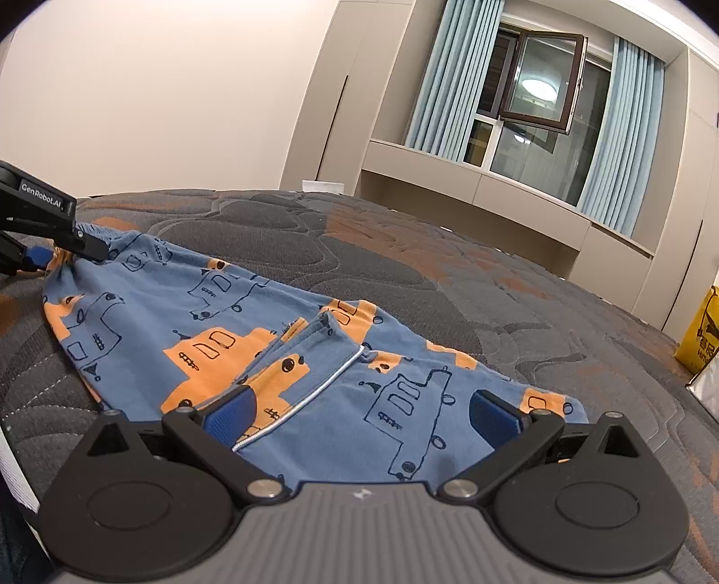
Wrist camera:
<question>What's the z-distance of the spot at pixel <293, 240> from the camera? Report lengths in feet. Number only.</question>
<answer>1.7</answer>
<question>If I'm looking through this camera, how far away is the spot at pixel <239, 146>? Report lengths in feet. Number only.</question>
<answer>5.4</answer>
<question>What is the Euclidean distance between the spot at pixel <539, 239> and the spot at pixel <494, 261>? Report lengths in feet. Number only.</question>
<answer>3.7</answer>
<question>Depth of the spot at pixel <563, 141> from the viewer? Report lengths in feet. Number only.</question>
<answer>6.6</answer>
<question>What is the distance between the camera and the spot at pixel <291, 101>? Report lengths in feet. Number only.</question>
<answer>6.0</answer>
